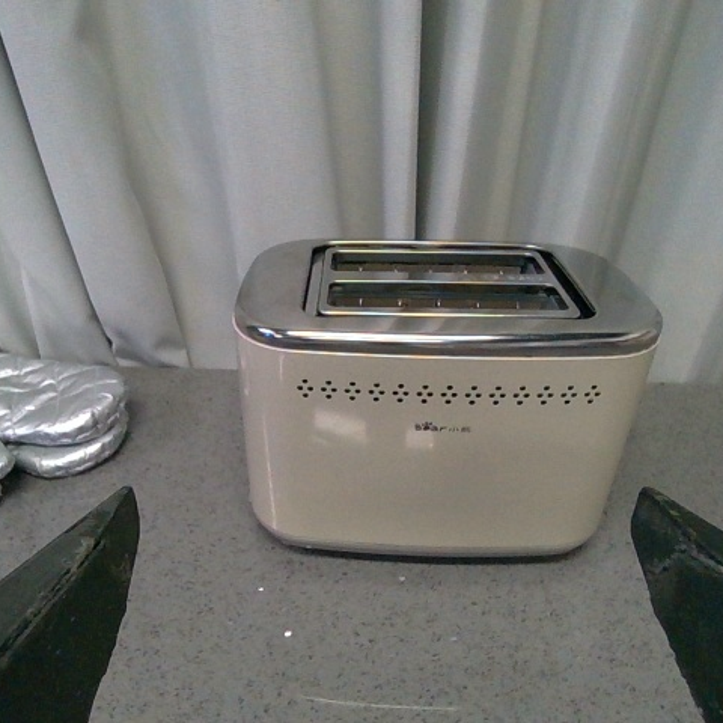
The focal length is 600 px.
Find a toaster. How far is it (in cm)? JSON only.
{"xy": [442, 390], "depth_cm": 33.6}
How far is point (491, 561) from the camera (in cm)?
41.4
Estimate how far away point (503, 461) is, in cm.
36.3
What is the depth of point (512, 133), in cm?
55.2
